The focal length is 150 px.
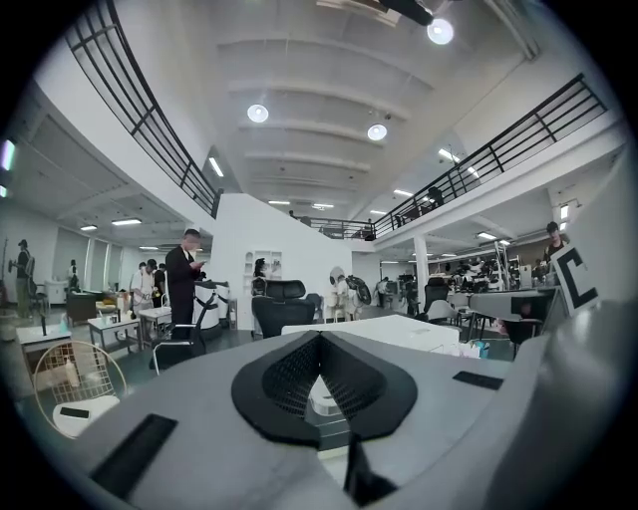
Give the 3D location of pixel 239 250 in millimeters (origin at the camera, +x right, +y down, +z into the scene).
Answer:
(-2131, -122, 3785)

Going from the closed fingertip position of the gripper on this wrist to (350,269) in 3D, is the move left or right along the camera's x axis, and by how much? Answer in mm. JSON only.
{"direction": "right", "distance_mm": 971}

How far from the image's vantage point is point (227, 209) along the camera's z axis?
156.97 inches

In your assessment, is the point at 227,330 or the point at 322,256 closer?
the point at 227,330

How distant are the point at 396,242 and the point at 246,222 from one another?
194.36 inches

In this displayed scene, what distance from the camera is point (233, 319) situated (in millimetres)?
3141

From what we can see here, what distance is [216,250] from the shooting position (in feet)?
12.141

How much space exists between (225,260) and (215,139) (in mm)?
3627

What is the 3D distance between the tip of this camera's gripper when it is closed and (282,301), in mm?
1099

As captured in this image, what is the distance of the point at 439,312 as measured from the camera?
184.5cm

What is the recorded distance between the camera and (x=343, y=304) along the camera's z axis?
390.6 centimetres

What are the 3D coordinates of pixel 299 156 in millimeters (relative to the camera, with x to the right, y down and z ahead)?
(-798, -4093, 5579)

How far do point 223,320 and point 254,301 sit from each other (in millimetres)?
2705

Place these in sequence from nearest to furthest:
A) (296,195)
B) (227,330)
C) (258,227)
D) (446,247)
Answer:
(227,330) → (258,227) → (446,247) → (296,195)

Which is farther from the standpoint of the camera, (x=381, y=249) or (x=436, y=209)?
(x=381, y=249)

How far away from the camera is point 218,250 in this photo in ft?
12.163

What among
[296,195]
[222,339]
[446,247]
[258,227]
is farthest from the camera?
[296,195]

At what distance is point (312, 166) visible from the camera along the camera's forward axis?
241.38 inches

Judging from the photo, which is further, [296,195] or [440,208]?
[296,195]

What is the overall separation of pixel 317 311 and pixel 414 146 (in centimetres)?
596.9

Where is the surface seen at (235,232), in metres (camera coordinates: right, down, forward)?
(-2.325, -0.631, 3.881)

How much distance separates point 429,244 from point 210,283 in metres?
7.068

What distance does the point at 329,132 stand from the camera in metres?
4.557

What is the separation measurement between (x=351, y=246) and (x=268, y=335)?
5331mm

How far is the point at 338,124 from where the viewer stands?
13.771 ft

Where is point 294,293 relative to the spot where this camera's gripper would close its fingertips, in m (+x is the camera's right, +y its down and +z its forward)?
(-0.203, 0.256, 1.072)

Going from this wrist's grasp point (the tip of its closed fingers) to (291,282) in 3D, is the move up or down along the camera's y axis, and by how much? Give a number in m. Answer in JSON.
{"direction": "down", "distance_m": 0.168}
